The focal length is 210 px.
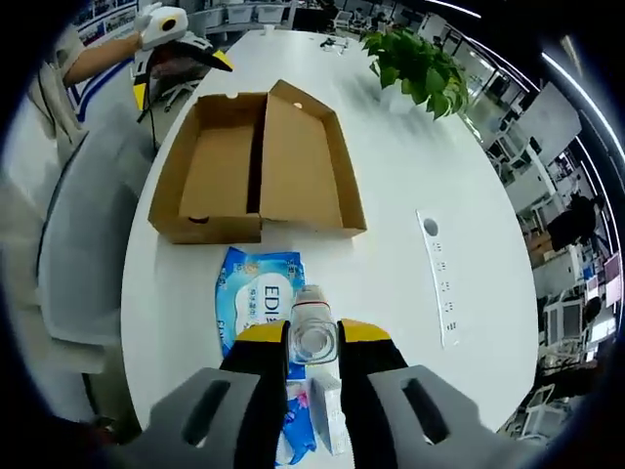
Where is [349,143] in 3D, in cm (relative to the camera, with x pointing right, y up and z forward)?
(8.4, 20.5, 44.5)

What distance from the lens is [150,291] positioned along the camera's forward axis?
0.787 ft

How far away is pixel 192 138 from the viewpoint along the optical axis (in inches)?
13.09

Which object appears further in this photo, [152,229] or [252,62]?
[252,62]

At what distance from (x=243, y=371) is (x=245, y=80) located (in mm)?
731

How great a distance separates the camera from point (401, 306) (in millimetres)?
307

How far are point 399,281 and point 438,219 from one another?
193 millimetres

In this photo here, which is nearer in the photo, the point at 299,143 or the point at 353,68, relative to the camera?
the point at 299,143

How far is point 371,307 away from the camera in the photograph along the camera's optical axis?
29.9cm

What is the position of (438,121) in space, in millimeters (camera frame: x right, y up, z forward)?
(512, 446, 637)

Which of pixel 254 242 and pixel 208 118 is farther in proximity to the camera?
pixel 208 118

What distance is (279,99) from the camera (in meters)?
0.360

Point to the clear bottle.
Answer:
[313,327]

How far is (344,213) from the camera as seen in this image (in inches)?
13.44

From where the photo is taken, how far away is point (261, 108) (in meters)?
0.374

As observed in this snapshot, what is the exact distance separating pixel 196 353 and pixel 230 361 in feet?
0.799

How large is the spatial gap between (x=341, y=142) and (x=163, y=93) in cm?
248.2

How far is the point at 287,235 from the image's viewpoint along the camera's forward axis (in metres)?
0.323

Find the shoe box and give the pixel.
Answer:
[260,166]
